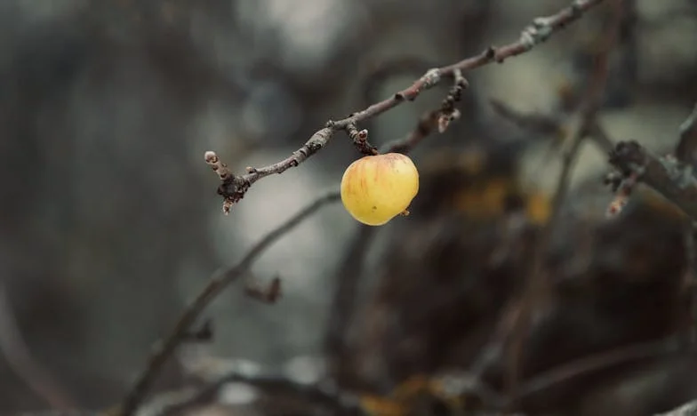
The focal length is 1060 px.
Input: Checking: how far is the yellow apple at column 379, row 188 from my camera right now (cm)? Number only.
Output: 52.3
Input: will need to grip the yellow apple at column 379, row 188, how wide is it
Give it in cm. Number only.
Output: 4.1
